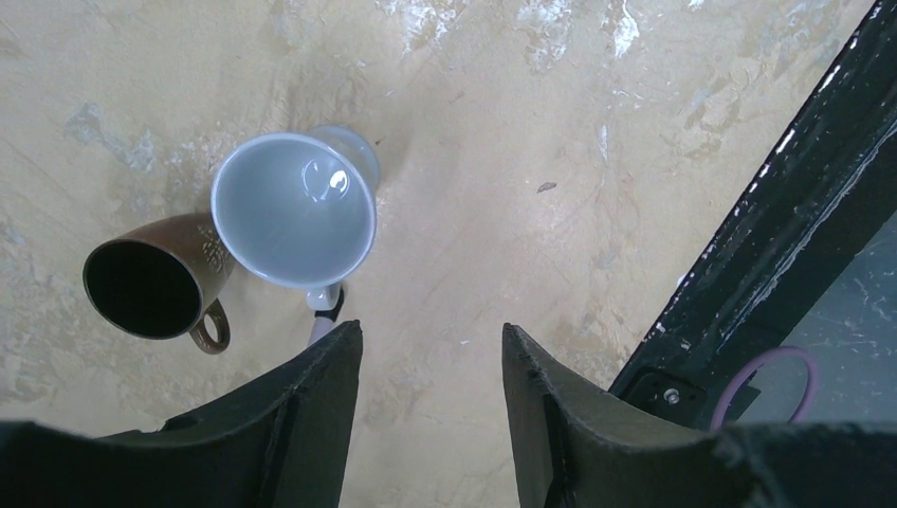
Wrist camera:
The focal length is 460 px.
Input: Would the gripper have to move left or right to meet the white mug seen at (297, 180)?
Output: left
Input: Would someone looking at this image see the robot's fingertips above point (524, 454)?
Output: yes
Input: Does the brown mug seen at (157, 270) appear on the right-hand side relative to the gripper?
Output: no
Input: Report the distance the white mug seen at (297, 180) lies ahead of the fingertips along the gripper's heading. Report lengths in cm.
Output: 15.9cm
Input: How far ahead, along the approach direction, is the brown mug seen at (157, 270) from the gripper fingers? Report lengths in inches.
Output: 4.7in
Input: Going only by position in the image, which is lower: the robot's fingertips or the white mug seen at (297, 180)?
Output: the robot's fingertips
